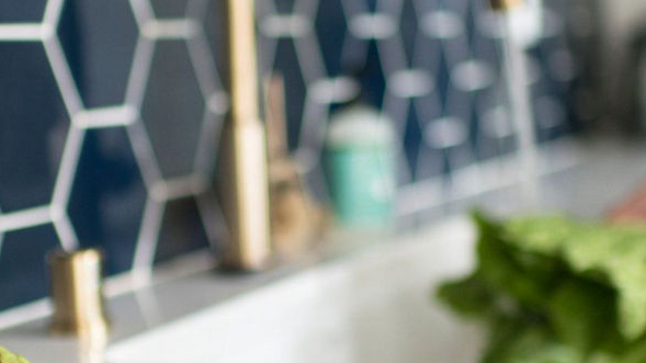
distance from the soap dispenser at (360,166) to the curved faucet spout at (244,0)	1.1 feet
range to the curved faucet spout at (244,0)	5.9 feet
camera depth of the soap dispenser at (360,166)	6.8 feet
